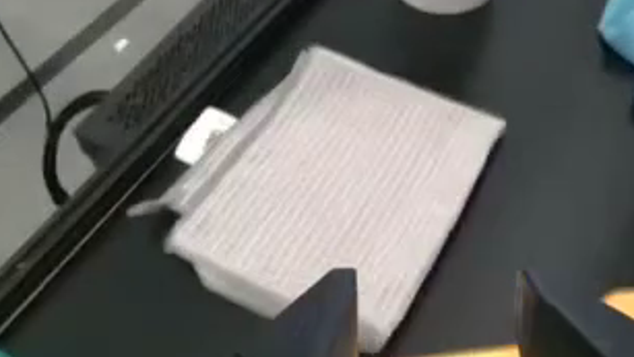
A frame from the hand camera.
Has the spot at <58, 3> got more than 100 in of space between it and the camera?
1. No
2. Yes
1
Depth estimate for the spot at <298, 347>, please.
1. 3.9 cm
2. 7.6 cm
2
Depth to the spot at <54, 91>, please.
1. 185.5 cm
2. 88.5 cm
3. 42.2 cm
1
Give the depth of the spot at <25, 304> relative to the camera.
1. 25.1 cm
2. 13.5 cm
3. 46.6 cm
3
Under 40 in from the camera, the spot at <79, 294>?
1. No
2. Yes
2
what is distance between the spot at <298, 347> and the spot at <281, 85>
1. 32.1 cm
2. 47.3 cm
2
